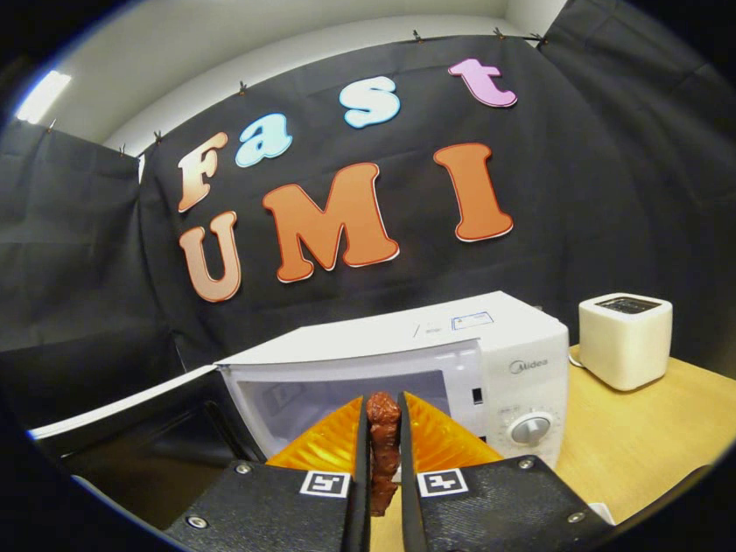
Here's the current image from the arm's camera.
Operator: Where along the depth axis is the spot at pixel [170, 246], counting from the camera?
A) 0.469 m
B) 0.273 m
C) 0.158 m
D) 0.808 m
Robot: D
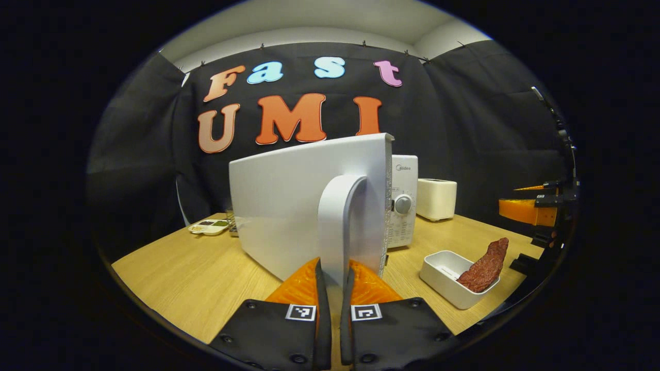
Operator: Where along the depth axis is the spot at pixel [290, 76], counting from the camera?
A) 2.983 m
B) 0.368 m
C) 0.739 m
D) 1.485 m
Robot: C
